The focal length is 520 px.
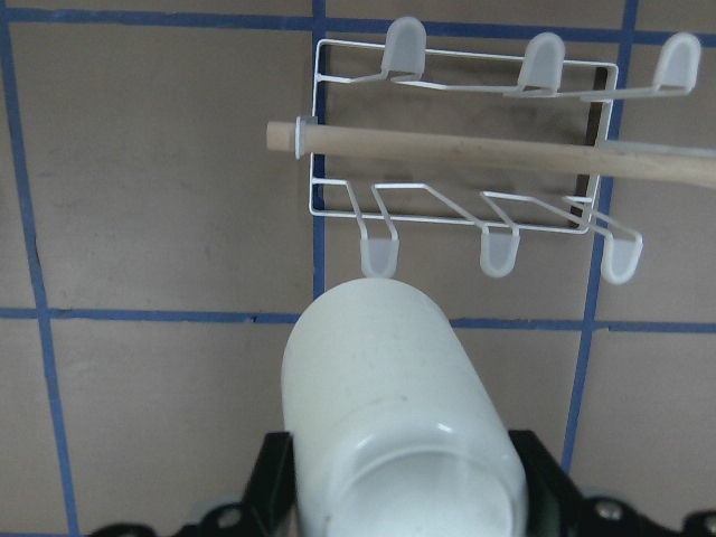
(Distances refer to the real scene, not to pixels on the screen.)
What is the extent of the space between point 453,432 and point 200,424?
0.414 meters

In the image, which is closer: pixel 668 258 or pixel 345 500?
pixel 345 500

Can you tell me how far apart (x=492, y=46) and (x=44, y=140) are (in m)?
0.357

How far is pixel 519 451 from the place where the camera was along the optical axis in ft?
0.465

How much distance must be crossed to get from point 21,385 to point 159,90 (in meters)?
0.293

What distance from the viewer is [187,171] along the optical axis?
41.8 cm

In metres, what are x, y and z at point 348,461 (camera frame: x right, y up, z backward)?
(-0.003, -0.043, -0.116)

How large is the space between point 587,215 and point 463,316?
132 mm

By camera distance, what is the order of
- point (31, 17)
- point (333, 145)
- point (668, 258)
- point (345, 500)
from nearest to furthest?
point (345, 500) < point (333, 145) < point (31, 17) < point (668, 258)

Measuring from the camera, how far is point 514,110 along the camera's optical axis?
0.409 metres

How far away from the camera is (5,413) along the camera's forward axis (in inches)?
18.66

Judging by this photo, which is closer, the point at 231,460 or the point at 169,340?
the point at 169,340

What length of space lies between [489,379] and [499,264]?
221 millimetres

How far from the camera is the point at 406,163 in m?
0.419

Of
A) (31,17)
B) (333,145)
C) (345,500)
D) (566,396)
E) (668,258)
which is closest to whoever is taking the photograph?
(345,500)

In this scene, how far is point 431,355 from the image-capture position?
5.63 inches

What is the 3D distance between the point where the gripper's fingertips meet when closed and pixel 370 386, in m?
0.042

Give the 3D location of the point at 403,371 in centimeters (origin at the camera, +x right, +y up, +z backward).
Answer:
(1.1, -2.6, -13.3)

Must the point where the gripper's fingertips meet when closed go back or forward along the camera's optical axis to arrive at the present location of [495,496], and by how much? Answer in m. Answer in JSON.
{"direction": "back", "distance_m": 0.041}

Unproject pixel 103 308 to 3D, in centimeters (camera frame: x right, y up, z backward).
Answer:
(-22.1, -3.4, -44.8)

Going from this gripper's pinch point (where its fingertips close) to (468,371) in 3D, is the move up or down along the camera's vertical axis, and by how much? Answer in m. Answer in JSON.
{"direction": "up", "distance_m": 0.029}

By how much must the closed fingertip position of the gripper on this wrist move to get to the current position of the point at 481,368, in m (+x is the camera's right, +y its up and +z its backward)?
(0.098, -0.033, -0.310)

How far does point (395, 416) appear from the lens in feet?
0.390

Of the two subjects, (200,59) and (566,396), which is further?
(566,396)

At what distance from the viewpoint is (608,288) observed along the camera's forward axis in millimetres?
451

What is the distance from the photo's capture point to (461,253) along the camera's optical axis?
0.441 meters

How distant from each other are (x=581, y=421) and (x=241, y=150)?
0.390 metres
